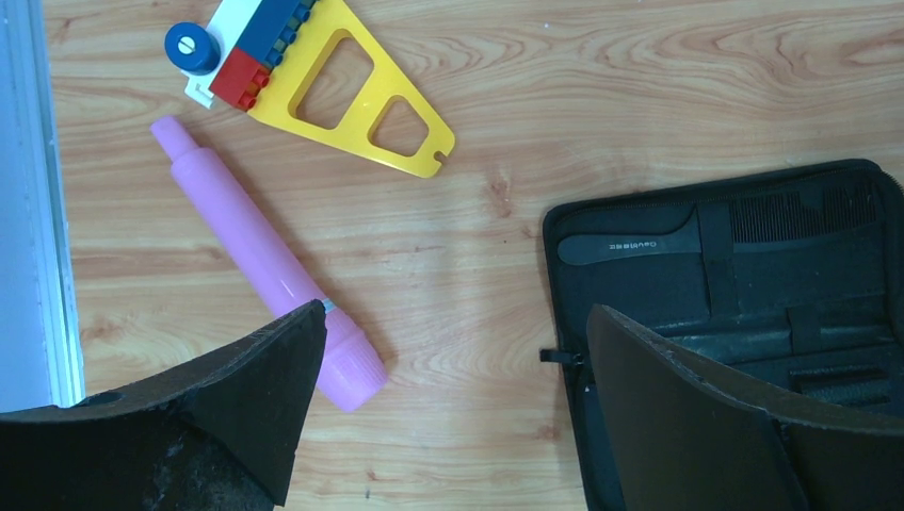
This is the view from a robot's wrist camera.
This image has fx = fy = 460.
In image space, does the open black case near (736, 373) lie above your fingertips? No.
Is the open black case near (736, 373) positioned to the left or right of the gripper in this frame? Right, that's it.
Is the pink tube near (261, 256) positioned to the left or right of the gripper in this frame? Left, that's it.
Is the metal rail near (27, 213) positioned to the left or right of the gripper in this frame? Left, that's it.
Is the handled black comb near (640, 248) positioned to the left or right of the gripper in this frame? Right, that's it.
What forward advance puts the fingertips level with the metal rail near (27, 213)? 18.4 centimeters in the pointing direction.
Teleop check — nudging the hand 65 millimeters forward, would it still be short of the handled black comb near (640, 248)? yes
